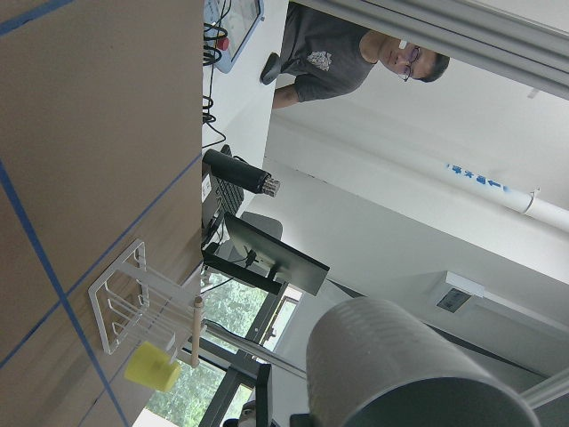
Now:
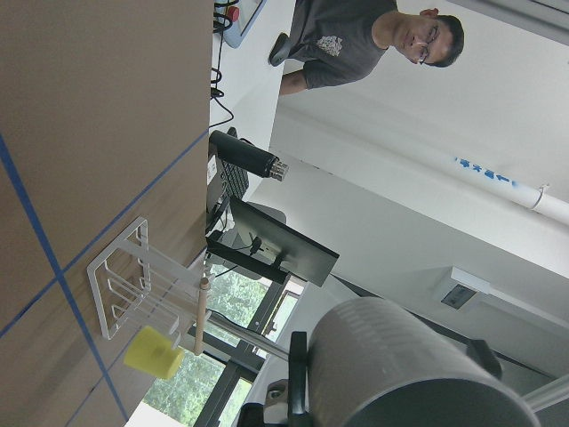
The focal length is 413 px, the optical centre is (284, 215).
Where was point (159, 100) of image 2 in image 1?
[153, 133]
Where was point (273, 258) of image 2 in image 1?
[268, 269]
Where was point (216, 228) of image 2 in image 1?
[213, 240]
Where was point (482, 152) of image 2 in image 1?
[473, 158]
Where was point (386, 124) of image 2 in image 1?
[379, 132]
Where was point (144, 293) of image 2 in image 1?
[142, 310]
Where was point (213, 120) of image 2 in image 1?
[206, 141]
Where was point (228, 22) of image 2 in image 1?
[218, 55]
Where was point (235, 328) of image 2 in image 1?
[233, 338]
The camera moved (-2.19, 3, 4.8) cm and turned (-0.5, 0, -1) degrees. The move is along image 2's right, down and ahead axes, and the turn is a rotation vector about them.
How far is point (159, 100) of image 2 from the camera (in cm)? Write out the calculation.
In image 1: (153, 133)
Lens distortion: small
Without the rotation = (153, 133) rotated by (0.5, 0, 1) degrees = (154, 127)
Shift in y = 127 - 100 = 27 px
Pixels from centre = 127 - 215 = -88 px
Depth = (focal length × move down - pixels from centre × move ahead) / shift = (413 × 3 - (-88) × 4.8) / 27 = (1239 - (-422.4)) / 27 = 1661.4 / 27 = 61.5 cm
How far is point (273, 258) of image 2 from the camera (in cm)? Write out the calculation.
In image 1: (268, 269)
Lens distortion: small
Without the rotation = (268, 269) rotated by (0.5, 0, 1) degrees = (267, 265)
Shift in y = 265 - 258 = 7 px, too small to triangulate
Estimated depth ≈ 138.7 cm
